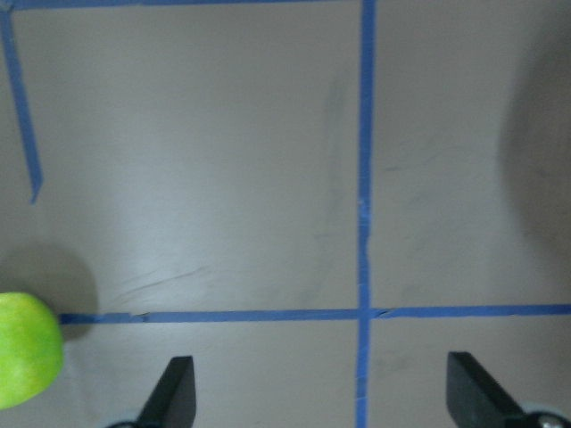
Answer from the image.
<question>75 centimetres: is the point at column 59, row 288 farther than that from the camera?</question>
<answer>No.</answer>
<question>Which has the lower depth value, the point at column 498, row 385 or the point at column 478, row 286? Reply in plain English.</question>
<answer>The point at column 498, row 385 and the point at column 478, row 286 differ in depth, and the closer of them is the point at column 498, row 385.</answer>
<question>Say which is nearer to the lens: the point at column 383, row 409 or the point at column 415, row 171. Reply in plain English.</question>
<answer>Weighing the point at column 383, row 409 against the point at column 415, row 171 for camera distance, the nearer is the point at column 415, row 171.</answer>
<question>What's the depth of the point at column 511, row 335 in this frame, in cm? Reply in plain English.</question>
<answer>The photo places the point at column 511, row 335 at a depth of 34.0 centimetres.</answer>
<question>In this picture, how far from the camera is the point at column 132, row 301, in cm? Reply in plain English.</question>
<answer>Relative to the camera, the point at column 132, row 301 sits at a depth of 33.3 centimetres.</answer>
